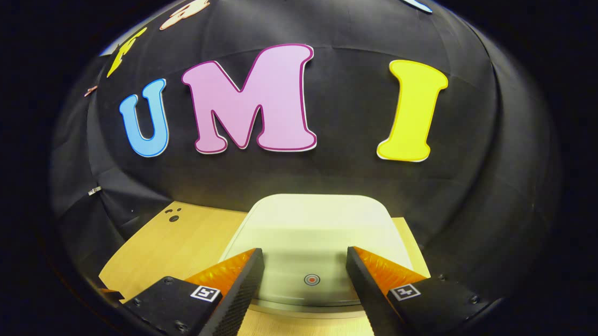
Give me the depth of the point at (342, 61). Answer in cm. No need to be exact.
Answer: 29
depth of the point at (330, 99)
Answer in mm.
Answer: 343
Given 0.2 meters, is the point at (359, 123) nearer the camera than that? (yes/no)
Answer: no
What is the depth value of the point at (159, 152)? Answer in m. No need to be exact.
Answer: 0.47
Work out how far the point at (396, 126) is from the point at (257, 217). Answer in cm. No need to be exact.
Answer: 36
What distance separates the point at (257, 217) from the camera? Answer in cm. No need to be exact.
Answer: 23
